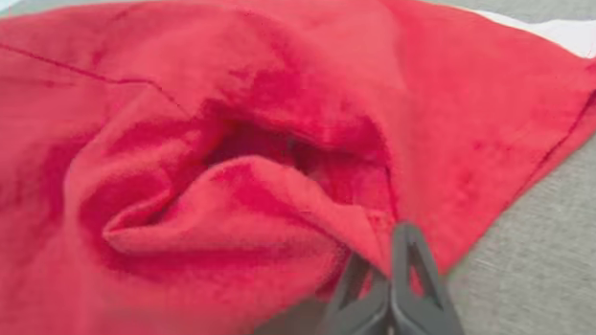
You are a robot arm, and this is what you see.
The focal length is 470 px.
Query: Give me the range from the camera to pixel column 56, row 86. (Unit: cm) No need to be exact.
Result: I'd say 17 cm.
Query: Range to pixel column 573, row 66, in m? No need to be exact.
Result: 0.17 m.
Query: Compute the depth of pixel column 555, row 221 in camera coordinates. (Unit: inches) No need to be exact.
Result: I'd say 5 in.
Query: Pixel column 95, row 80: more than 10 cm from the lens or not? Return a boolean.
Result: true
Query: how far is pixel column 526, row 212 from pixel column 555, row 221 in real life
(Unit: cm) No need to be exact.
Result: That's roughly 1 cm.
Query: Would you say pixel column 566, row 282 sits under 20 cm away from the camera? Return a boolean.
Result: true
